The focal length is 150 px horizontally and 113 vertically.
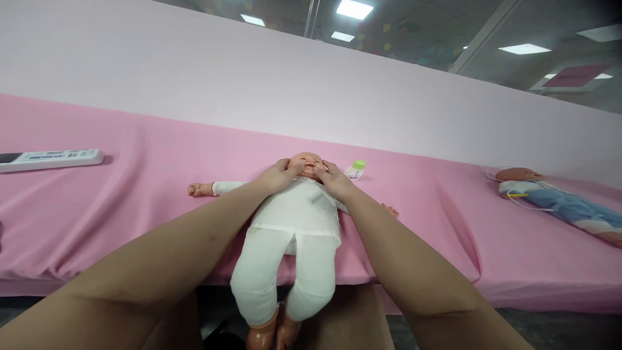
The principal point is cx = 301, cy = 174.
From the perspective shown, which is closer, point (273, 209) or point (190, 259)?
point (190, 259)

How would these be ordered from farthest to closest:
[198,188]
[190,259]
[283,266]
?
[198,188], [283,266], [190,259]

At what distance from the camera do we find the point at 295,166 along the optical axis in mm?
347

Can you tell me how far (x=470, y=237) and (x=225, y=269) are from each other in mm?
542

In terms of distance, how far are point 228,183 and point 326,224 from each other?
245mm

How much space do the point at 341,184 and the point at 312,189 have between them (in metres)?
0.063

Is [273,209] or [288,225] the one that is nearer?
[288,225]

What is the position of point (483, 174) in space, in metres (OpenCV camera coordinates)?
(1.016, 0.002, 0.863)

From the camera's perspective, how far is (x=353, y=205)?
12.21 inches

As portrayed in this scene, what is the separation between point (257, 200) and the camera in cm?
29.5

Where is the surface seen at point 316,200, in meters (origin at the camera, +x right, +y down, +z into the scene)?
(0.033, 0.071, 0.316)

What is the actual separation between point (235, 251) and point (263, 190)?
0.135 meters

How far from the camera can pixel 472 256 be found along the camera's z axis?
33.8 centimetres

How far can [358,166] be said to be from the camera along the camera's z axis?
490 mm

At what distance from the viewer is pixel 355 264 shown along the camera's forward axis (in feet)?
0.895

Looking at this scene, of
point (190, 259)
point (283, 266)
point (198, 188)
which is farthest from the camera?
point (198, 188)

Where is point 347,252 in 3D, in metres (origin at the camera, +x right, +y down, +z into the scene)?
(0.088, 0.194, 0.290)

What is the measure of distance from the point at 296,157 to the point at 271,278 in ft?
1.080

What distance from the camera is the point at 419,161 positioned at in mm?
860

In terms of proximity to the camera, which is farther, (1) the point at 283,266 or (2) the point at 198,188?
(2) the point at 198,188

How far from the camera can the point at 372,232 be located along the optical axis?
0.914 feet

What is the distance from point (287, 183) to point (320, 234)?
0.142 m

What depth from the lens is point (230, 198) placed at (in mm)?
262
